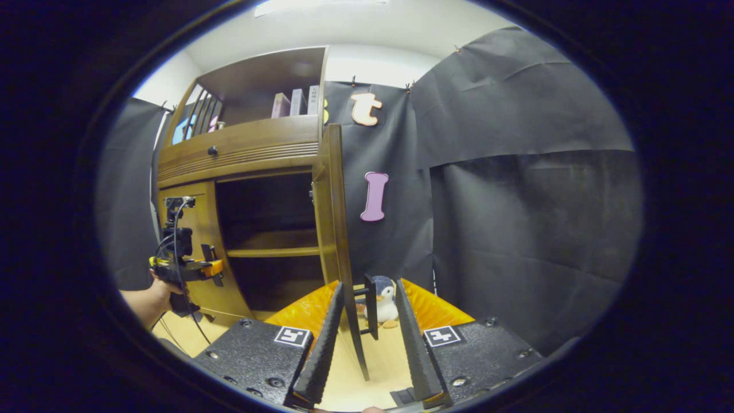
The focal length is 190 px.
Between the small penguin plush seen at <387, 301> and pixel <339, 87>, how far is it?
about 1.311 m

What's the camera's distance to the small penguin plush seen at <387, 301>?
about 0.518 m

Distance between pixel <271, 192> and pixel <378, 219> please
about 0.580 m

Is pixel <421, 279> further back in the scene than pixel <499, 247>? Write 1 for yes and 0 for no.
1

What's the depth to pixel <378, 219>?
about 1.010 m

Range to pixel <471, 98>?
about 0.495 m

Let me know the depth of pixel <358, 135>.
about 0.942 m

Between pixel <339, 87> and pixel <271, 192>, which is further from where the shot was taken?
pixel <339, 87>

